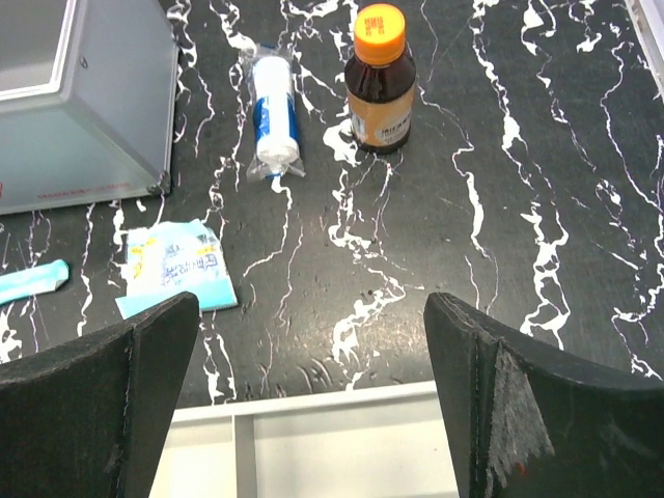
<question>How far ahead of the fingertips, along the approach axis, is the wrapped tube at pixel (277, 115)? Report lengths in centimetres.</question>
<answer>18.0cm</answer>
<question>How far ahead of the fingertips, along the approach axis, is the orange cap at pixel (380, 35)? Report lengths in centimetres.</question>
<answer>14.7cm</answer>
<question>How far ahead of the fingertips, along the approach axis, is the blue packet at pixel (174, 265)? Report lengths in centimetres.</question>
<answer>9.4cm</answer>
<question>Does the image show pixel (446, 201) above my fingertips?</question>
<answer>yep</answer>
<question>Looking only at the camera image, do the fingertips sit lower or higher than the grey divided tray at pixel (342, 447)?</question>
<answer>higher</answer>
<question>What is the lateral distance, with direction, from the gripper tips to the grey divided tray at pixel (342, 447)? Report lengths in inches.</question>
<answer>right by 0.5in</answer>
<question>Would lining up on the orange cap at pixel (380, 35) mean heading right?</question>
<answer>yep</answer>
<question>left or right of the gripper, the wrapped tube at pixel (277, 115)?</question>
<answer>left</answer>
